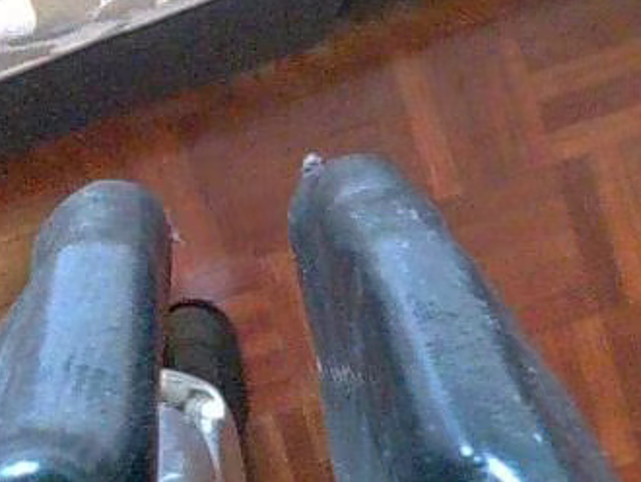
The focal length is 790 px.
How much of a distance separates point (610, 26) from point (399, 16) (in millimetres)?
190

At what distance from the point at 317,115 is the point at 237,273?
15.7cm

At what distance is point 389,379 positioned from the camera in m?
0.06

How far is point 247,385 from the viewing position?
2.284 feet

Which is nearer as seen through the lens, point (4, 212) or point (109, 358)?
point (109, 358)

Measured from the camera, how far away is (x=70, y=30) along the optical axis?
34.6 centimetres

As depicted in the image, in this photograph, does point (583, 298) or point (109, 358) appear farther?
point (583, 298)

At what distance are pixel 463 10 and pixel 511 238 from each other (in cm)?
20.7

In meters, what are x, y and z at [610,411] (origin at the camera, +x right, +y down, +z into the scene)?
(0.264, 0.158, 0.745)

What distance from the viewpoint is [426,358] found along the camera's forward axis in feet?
0.20

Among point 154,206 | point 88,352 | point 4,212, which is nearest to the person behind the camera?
point 88,352

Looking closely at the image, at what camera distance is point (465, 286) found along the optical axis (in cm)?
6.8

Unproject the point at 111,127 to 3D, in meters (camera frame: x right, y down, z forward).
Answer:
(-0.188, -0.101, 0.676)

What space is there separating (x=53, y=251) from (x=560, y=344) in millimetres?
714

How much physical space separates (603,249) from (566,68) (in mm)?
166

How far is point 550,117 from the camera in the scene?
72.7 cm

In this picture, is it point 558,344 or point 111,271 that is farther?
point 558,344

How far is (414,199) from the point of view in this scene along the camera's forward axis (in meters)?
0.08

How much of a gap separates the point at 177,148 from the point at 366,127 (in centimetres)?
16.9

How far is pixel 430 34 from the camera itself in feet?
2.30

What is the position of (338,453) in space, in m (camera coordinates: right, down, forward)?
(0.002, 0.021, 0.077)

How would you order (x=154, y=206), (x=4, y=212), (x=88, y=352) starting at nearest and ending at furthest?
(x=88, y=352) < (x=154, y=206) < (x=4, y=212)

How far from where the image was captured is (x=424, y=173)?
0.72m
